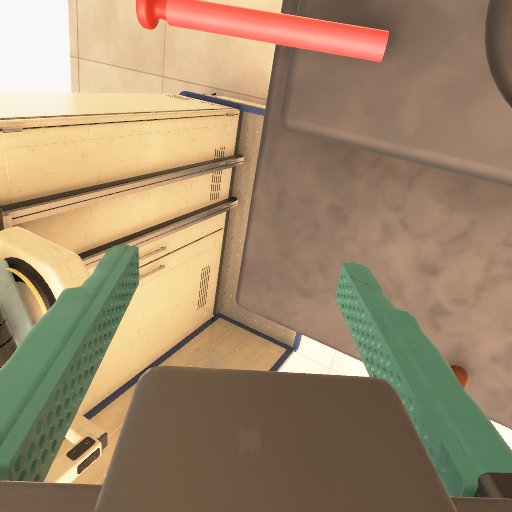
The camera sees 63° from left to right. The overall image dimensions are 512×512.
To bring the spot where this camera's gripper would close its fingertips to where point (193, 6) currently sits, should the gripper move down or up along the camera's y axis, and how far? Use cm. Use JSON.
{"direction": "up", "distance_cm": 18.6}

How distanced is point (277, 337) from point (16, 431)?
141.9cm

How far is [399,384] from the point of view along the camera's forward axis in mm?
106

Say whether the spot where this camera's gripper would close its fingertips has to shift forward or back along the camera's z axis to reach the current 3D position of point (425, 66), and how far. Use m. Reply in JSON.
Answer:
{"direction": "forward", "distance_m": 0.142}

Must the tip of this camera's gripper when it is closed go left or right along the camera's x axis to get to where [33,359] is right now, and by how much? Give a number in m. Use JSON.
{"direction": "left", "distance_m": 0.044}

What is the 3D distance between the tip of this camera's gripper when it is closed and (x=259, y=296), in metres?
0.35

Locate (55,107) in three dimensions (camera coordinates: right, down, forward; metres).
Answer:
(-0.385, -0.285, 0.797)

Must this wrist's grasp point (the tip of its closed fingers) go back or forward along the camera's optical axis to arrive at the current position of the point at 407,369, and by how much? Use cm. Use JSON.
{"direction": "back", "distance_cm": 6.2}

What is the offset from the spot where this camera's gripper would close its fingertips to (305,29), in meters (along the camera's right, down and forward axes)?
(0.041, -0.166, 0.124)

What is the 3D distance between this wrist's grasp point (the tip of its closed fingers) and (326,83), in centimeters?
24.5

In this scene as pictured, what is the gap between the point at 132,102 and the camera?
3.298 ft

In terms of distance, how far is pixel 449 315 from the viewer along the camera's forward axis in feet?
1.35

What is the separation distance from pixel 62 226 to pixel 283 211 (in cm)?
52.9

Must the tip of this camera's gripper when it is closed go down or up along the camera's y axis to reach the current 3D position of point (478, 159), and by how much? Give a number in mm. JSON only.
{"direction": "up", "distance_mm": 80}

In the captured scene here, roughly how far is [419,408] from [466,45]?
29.3 cm

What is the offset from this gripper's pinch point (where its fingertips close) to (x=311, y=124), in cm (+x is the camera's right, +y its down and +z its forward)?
(5.5, -12.3, 19.8)

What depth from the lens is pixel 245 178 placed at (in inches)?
52.20

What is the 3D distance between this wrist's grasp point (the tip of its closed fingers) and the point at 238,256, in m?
1.27

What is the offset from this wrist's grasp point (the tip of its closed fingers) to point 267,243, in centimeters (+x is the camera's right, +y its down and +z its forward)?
(2.0, -2.1, 31.9)

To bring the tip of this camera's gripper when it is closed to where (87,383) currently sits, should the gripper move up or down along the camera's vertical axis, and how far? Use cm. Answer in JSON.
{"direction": "down", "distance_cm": 2.7}
